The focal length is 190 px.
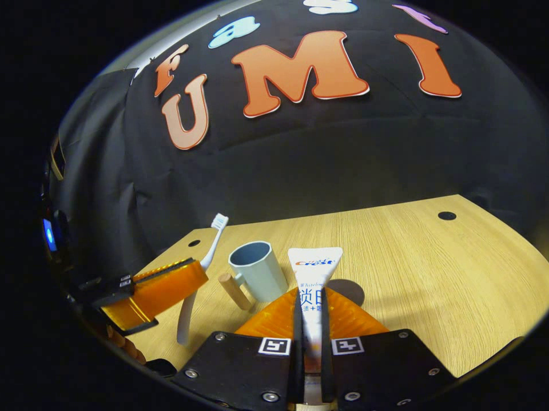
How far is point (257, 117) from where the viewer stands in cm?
48.9

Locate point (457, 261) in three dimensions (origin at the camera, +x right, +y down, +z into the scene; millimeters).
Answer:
(302, 109, 178)

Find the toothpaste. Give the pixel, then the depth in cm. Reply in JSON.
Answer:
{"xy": [314, 279], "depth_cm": 13.5}

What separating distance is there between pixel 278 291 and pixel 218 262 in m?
0.249

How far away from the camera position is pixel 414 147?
36.4cm

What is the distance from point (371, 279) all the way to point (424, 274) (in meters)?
0.092

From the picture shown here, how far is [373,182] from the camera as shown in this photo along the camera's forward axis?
46.5cm

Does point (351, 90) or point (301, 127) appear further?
point (301, 127)

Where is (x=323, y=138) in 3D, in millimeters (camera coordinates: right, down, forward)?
(126, -208, 457)

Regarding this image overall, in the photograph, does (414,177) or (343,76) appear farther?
(414,177)

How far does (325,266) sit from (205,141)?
632 mm

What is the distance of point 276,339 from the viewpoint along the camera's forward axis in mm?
65

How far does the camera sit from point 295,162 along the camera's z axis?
1.712 feet

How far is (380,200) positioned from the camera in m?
0.484

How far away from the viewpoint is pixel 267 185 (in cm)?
59.7

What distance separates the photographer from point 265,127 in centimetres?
49.8

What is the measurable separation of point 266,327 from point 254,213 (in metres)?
0.599

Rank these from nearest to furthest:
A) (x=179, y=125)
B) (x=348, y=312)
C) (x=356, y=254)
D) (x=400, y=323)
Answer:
(x=348, y=312) → (x=400, y=323) → (x=356, y=254) → (x=179, y=125)
